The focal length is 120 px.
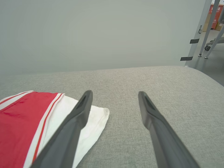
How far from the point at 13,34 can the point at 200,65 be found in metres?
1.577

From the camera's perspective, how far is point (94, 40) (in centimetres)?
55.3

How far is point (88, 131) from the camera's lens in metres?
0.180

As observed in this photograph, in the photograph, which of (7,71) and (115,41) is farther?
(7,71)

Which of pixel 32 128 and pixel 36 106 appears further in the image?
pixel 36 106

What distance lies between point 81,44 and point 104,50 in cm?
11.5

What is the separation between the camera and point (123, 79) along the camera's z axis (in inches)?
12.82

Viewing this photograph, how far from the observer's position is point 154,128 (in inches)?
2.79

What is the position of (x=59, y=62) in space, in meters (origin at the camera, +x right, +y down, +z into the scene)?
(-0.287, -0.117, 0.613)

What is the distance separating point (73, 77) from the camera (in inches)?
13.69

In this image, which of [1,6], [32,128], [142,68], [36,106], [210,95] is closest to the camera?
[32,128]

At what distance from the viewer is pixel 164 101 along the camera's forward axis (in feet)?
0.799

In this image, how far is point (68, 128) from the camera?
6.8 centimetres

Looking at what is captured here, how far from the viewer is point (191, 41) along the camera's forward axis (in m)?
0.568

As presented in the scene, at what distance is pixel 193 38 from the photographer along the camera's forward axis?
560 millimetres

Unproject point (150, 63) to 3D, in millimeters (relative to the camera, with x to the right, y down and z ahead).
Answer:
(211, -115, 632)

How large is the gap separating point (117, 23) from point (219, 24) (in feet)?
9.423

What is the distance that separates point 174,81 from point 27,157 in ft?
1.135

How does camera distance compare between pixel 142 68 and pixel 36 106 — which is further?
pixel 142 68

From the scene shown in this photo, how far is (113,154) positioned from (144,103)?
11.1 cm

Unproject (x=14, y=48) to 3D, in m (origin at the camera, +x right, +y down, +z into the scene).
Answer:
(-0.499, -0.180, 0.562)

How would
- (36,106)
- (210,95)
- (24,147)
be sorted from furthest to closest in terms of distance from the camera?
(210,95), (36,106), (24,147)

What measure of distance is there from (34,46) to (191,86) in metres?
0.682
